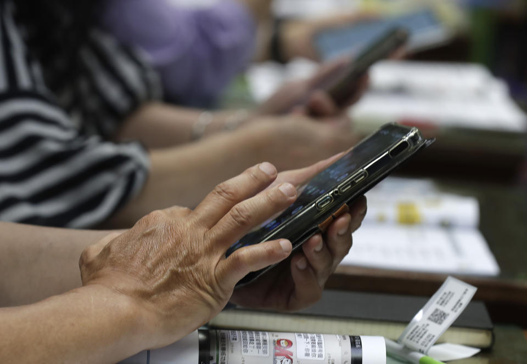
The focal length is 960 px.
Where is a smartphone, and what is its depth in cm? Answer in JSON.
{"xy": [337, 189], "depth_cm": 60.1}
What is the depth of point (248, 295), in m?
0.670
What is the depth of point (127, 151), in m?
0.875
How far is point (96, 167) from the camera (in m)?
0.851
